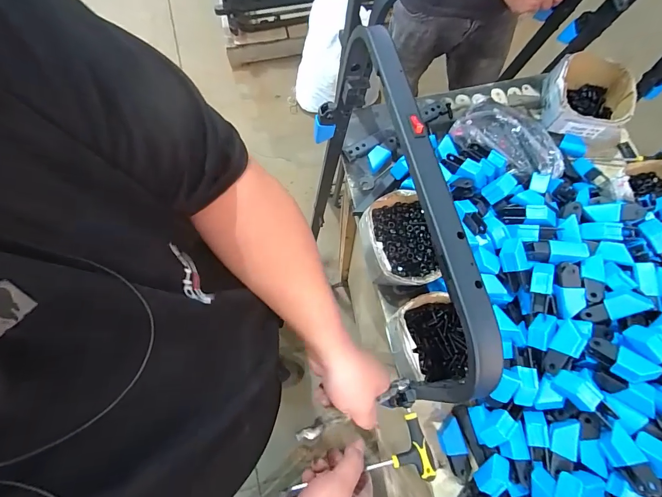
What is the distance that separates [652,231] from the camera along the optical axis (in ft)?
1.941

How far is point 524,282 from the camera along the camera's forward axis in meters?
0.575

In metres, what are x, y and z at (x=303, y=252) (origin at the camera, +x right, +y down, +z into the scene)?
(-0.027, 0.004, 0.343)

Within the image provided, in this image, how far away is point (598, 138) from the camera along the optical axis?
741 millimetres

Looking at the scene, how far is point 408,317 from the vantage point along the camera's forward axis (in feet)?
2.036

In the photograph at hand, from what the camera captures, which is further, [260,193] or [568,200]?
[568,200]

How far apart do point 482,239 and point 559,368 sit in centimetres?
22.3

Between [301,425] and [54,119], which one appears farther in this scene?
[301,425]

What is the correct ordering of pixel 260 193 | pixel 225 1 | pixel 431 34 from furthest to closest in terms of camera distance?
pixel 225 1, pixel 431 34, pixel 260 193

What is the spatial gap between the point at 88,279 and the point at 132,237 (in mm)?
40

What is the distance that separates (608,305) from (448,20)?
2.660 feet

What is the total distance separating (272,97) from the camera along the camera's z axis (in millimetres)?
1806

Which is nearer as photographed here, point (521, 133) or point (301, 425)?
point (521, 133)

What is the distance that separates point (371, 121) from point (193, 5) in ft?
4.909

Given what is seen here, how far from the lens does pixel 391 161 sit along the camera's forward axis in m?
0.740

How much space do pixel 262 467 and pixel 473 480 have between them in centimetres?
95.2

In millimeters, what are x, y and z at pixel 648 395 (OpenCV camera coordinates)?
(452, 209, 498)

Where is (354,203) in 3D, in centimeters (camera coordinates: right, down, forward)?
(4.9, -9.3, 73.3)

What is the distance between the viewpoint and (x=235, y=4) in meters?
1.672

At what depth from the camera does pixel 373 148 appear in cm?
73.7

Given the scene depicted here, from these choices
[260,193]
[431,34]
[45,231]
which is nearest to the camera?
[45,231]

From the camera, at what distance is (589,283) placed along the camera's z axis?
0.556 meters

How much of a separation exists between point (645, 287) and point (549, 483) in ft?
1.120
